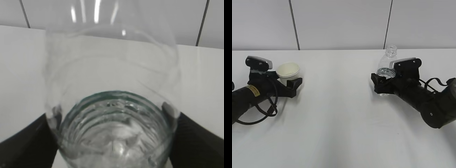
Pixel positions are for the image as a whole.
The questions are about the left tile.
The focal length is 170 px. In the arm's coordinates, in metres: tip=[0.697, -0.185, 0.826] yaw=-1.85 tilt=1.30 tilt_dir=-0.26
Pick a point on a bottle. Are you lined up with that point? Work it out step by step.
Bottle: pixel (112, 70)
Going straight down, the gripper lands at: (113, 156)
Offset right in the picture ≈ 0.001 m
Offset up in the picture ≈ 0.151 m
Picture right, in the arm's axes = (cos(yaw), sin(yaw)) = (cos(-1.85), sin(-1.85)) = (-0.276, -0.961)
Picture up, in the arm's axes = (-sin(yaw), cos(yaw)) = (0.961, -0.276)
Move = offset right · picture right + offset up · picture up = 0.001 · (-0.276, -0.961) + 0.151 · (0.961, -0.276) = (0.145, -0.043) m
New position = tip + move = (0.697, -0.185) + (0.145, -0.043) = (0.842, -0.228) m
Length of the move = √(0.145² + (-0.043)²) = 0.151 m
Lined up (within 0.02 m)? 0.151 ≥ 0.02, so no
